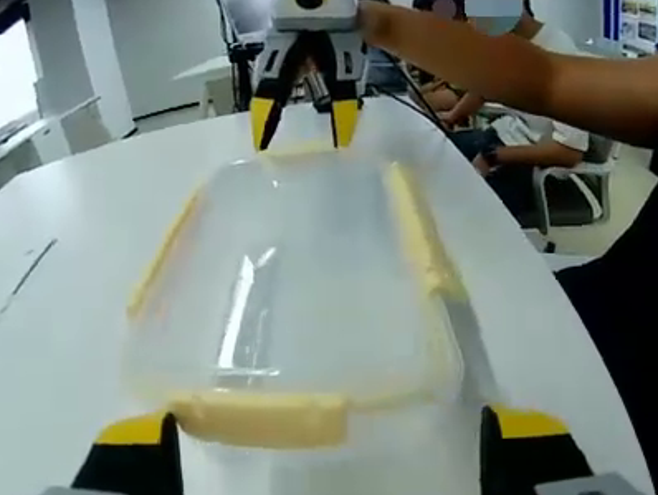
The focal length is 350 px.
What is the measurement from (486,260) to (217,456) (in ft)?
0.799

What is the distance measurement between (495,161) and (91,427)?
1019 millimetres

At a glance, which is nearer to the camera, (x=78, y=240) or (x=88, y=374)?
(x=88, y=374)

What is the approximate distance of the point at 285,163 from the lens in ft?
0.885

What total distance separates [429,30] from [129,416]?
0.456 metres

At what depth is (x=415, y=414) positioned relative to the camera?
17.5 centimetres

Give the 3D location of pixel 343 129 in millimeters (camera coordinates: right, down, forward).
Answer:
(11, -93, 267)

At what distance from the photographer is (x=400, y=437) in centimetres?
16.5

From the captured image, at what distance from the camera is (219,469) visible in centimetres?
15.6

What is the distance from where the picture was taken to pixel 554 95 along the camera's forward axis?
0.321 meters

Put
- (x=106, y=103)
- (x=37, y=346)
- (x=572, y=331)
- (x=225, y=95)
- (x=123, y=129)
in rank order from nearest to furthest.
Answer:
(x=572, y=331)
(x=37, y=346)
(x=225, y=95)
(x=106, y=103)
(x=123, y=129)

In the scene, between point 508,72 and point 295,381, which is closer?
point 295,381

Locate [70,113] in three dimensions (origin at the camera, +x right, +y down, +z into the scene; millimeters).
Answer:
(-2469, -1291, 2477)

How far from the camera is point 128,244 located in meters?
0.345

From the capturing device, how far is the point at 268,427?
104mm

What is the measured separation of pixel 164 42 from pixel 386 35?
4.826 metres

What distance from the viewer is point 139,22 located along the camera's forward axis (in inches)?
138.44
